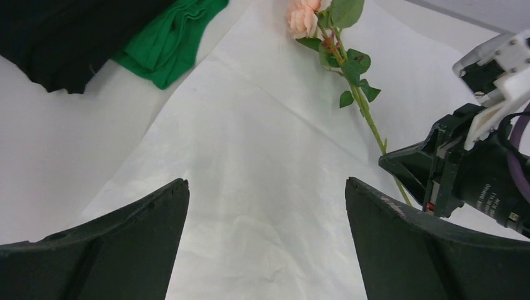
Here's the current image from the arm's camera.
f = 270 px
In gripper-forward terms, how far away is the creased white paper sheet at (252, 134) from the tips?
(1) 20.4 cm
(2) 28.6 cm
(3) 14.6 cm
3

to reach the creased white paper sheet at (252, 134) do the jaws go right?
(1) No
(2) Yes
1

